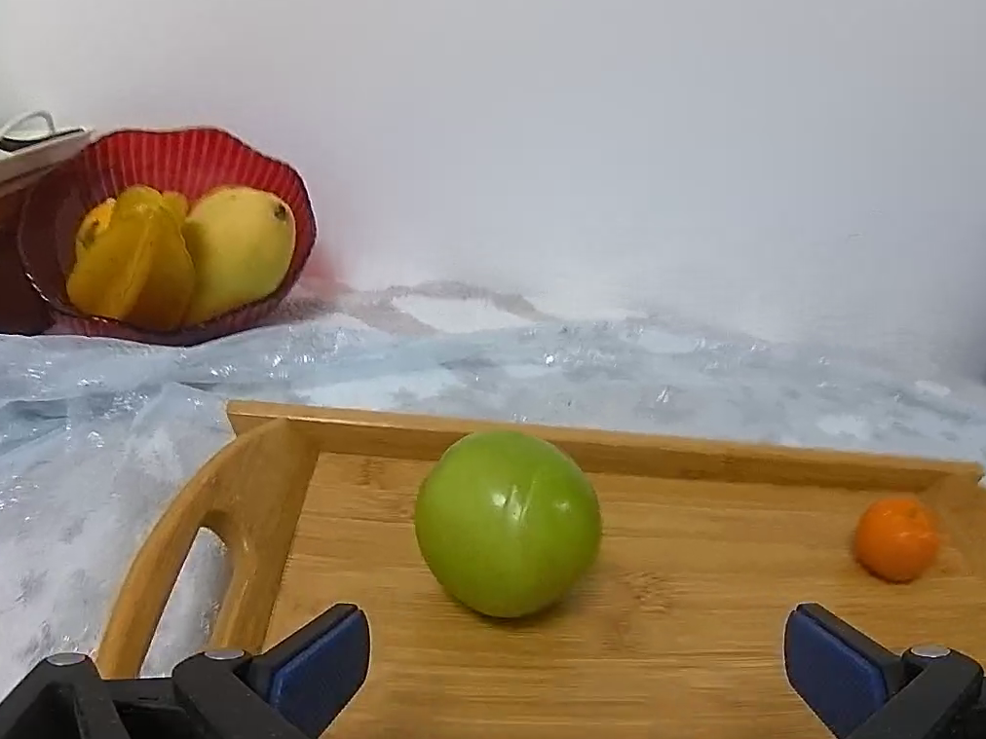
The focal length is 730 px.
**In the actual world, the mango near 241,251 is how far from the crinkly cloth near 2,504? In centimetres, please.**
Close to 22.0 cm.

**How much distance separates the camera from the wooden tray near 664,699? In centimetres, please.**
The depth is 22.2 cm.

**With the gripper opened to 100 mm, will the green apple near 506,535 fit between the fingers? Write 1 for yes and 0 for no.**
1

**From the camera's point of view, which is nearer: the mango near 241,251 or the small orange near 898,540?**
The small orange is in front.

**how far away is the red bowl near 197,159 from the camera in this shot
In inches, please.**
The camera is 19.3 in from the red bowl near 197,159.

